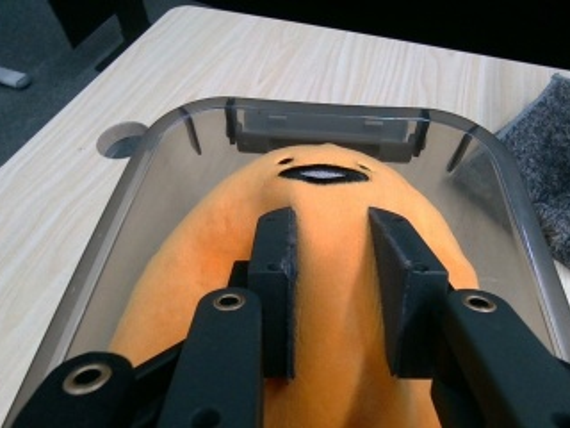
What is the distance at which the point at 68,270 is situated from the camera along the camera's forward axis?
0.927 feet

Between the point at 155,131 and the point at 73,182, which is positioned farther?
the point at 73,182

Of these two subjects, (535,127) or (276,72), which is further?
(276,72)

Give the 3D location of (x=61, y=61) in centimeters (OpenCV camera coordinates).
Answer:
(-92.6, -63.2, 161.8)

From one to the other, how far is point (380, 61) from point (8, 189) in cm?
38.3

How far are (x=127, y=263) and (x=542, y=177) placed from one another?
0.990ft

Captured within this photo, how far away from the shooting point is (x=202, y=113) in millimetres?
187

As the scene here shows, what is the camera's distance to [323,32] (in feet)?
1.53

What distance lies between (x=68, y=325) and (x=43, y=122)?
1.54m

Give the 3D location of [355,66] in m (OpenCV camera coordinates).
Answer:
(0.077, -0.161, 0.421)

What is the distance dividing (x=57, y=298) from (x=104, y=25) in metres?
1.88

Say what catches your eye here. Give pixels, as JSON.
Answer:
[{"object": "orange plush", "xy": [319, 259]}, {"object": "clear box", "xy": [499, 189]}]

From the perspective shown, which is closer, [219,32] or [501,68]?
[501,68]

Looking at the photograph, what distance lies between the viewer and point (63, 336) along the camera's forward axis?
0.12 m

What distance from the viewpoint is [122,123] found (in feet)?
1.23

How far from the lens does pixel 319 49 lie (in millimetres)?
445

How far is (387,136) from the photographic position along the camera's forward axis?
189 mm

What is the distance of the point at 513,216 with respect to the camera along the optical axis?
145 millimetres
